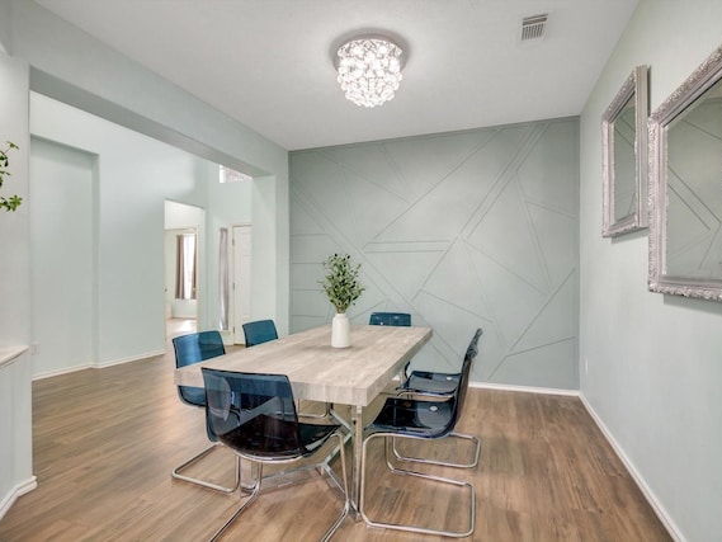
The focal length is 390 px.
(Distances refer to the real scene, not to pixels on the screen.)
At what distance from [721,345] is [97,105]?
384 centimetres

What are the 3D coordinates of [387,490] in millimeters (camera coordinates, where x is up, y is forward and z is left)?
(-1256, 2240, -153)

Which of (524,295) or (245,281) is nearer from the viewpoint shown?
(524,295)

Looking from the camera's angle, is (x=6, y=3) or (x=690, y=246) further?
(x=6, y=3)

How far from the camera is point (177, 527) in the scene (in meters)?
1.92

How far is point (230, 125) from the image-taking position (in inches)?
159

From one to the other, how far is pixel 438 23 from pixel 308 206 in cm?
293

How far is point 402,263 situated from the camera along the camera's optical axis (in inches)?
182

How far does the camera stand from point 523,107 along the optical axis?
371 cm

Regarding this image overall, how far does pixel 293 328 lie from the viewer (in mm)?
5147

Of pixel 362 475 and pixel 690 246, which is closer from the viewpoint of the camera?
pixel 690 246

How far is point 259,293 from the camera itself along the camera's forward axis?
504 cm

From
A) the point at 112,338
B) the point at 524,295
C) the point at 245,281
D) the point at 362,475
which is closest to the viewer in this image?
the point at 362,475

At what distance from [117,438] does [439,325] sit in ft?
10.3

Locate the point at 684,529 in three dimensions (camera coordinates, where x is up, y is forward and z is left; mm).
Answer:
(-1158, 1737, -1448)

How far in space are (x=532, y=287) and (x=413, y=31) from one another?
2.73 meters

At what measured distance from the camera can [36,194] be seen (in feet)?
14.9

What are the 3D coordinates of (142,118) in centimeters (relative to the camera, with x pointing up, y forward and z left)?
(119, 309, 171)

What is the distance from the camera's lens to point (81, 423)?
3.23 metres

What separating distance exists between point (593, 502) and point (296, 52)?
3.40 m

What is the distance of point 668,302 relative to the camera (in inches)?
76.0

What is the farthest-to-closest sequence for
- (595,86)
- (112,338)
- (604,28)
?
1. (112,338)
2. (595,86)
3. (604,28)

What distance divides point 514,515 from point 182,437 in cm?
235
